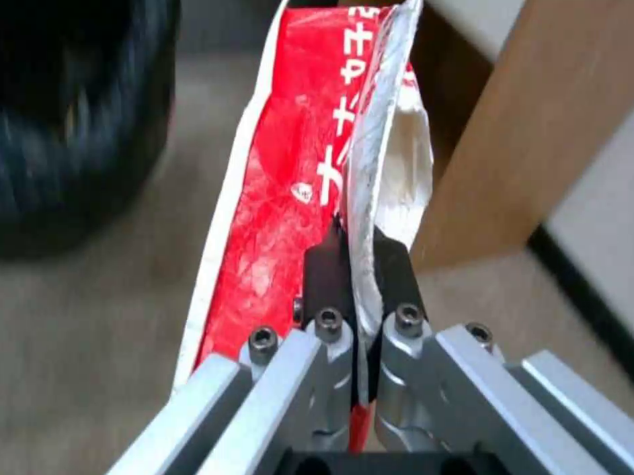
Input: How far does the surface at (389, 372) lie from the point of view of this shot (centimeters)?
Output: 9.5
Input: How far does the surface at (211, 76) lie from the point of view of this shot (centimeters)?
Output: 70.1
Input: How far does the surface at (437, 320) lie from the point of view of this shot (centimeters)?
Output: 49.8
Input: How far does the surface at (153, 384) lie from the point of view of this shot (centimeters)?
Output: 35.0
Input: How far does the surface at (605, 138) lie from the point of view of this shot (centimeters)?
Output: 54.7
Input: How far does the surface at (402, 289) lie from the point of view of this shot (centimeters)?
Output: 10.8
